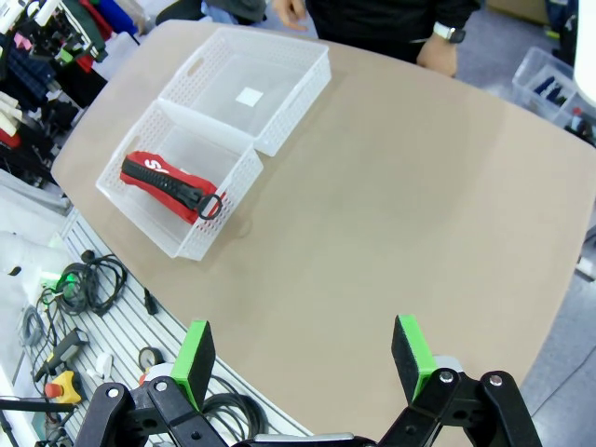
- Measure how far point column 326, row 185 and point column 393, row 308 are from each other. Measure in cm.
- 21.1 cm
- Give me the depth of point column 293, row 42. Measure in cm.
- 55.0 cm
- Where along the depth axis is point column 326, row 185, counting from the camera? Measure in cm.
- 51.8 cm
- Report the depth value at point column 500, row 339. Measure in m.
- 0.371 m
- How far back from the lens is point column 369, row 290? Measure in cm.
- 44.8 cm
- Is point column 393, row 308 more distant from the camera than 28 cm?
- Yes
